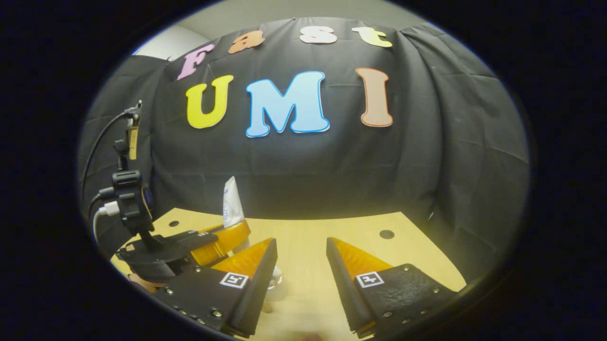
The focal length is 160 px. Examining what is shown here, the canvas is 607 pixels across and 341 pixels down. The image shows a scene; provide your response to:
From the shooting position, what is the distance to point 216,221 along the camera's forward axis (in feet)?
1.669

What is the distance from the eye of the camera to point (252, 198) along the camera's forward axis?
2.168 ft

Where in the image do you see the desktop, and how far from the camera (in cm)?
[361, 231], 44.4 cm

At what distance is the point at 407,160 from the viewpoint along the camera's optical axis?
1.824ft

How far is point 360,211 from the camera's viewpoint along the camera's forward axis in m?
0.650

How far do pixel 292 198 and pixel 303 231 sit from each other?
205mm

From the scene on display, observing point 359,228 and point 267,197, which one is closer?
point 359,228

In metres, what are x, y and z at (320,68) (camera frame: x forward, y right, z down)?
(0.502, 0.069, -0.519)

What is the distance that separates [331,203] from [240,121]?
1.915ft

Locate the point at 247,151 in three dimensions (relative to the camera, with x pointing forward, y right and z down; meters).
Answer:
(0.628, -0.250, -0.117)

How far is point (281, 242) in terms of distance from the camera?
0.420 meters

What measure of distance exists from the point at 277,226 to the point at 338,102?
580mm

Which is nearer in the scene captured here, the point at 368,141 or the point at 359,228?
the point at 359,228

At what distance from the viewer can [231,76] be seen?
1.831ft

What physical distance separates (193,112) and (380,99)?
94.2 centimetres

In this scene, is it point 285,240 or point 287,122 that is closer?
point 285,240

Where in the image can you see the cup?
(275, 278)

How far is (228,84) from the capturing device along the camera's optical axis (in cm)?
57.2

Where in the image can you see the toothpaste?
(232, 204)

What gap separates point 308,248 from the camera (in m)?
0.392
